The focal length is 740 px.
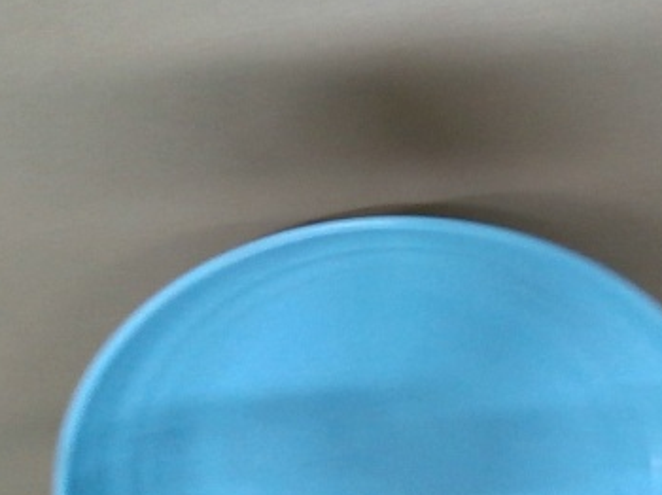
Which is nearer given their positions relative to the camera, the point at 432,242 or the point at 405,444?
the point at 432,242

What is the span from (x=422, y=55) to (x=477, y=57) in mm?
14

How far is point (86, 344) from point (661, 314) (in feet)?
0.527

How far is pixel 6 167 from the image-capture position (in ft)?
0.681

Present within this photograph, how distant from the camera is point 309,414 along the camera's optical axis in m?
0.213

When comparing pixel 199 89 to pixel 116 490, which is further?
pixel 116 490

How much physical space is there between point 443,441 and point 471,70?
0.342ft

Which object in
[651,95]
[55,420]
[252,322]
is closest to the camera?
[651,95]

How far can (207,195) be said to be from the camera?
0.203 m

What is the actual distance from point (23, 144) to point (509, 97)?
127 mm

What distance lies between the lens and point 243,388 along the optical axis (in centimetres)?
21.0

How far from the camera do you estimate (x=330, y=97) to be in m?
0.192

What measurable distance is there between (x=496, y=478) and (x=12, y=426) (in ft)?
0.490

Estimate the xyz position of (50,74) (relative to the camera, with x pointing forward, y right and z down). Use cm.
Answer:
(19.9, -7.0, -4.3)

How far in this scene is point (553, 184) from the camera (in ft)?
0.625

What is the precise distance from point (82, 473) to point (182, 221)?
0.249 ft

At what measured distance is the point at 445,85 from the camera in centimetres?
18.7

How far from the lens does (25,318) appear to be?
0.222m

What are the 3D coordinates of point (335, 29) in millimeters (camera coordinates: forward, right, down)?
(186, 2, -53)

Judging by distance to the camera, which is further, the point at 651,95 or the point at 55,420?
the point at 55,420

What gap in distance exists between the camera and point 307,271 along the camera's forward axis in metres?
0.194

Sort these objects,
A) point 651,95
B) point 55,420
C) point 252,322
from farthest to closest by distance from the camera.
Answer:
1. point 55,420
2. point 252,322
3. point 651,95

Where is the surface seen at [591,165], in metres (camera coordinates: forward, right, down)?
(0.188, 0.068, -0.022)
